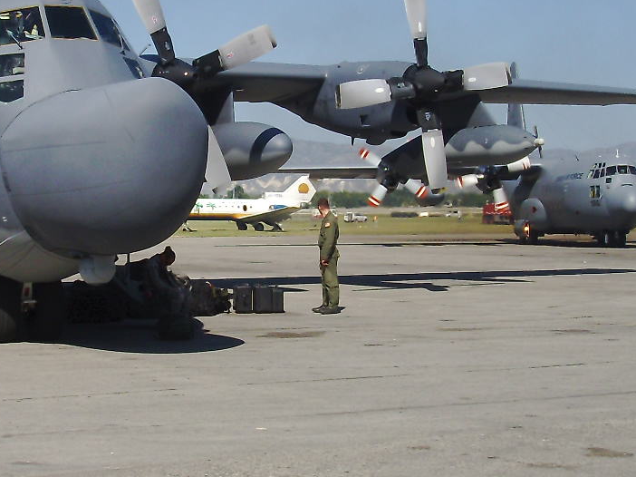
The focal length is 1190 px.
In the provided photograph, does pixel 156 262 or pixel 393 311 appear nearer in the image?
pixel 156 262

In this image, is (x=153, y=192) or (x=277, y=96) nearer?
(x=153, y=192)

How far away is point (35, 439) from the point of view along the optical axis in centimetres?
819

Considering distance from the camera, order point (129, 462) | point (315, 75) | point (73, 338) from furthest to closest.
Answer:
point (315, 75), point (73, 338), point (129, 462)

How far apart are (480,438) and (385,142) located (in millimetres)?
15982

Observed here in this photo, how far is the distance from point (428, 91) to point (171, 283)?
930 cm

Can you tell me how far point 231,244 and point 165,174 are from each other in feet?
138

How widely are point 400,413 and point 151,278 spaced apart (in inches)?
248

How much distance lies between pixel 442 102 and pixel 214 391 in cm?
1417

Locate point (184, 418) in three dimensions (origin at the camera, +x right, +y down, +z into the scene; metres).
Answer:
(-1.01, 1.36, 9.03)

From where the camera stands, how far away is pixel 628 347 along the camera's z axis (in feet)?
46.0

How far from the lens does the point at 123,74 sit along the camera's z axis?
12610 mm

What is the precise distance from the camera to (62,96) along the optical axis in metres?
12.0

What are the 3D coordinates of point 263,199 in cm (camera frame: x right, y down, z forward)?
(-362, -254, 7819)

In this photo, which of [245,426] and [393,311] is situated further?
[393,311]

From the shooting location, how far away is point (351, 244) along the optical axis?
50.2 m

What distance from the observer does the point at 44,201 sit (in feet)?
38.3

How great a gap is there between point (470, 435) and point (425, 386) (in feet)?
7.66

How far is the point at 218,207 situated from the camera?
76.5 meters

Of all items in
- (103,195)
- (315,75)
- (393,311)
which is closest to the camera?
(103,195)

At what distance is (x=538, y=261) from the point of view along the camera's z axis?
34288 mm

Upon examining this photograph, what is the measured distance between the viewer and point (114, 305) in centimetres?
1607

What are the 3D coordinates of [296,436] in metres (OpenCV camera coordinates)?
(-0.15, 1.38, 8.39)
